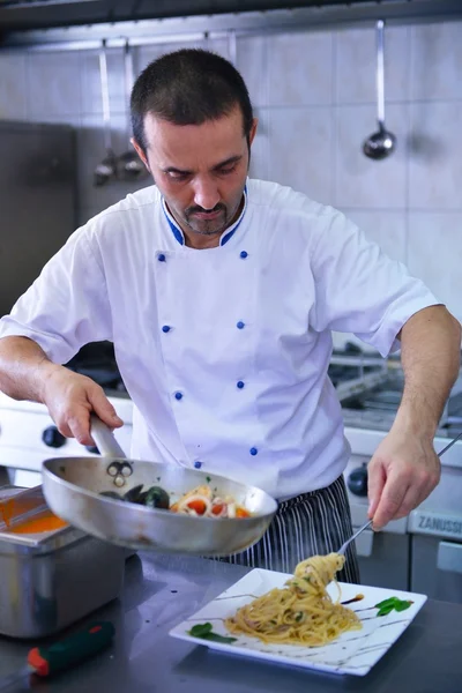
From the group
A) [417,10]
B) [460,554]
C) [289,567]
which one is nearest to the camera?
[289,567]

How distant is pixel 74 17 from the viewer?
338cm

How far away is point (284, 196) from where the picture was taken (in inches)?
80.7

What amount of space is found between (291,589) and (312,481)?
49 centimetres

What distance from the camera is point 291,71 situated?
10.6ft

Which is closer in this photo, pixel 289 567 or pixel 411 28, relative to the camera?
pixel 289 567

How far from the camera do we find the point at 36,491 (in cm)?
164

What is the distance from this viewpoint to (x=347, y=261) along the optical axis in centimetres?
194

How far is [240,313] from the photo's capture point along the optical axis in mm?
1991

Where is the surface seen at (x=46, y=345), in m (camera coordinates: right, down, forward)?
(-0.37, 0.00, 2.02)

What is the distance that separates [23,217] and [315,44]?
1.21 meters

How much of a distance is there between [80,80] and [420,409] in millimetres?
2480

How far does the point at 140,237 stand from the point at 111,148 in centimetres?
166

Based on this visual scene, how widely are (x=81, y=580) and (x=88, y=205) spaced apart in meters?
2.45

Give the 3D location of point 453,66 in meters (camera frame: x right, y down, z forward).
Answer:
(0.66, -0.84, 3.00)

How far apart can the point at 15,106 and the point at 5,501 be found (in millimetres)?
2514

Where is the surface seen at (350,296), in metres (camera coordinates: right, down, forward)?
(0.23, -0.10, 1.92)

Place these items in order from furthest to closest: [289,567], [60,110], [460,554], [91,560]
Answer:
[60,110]
[460,554]
[289,567]
[91,560]

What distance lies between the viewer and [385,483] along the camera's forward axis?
1420 mm

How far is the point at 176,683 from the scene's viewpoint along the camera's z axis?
4.36 ft

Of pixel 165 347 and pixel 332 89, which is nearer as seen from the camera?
pixel 165 347

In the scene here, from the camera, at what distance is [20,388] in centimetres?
183

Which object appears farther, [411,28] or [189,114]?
[411,28]
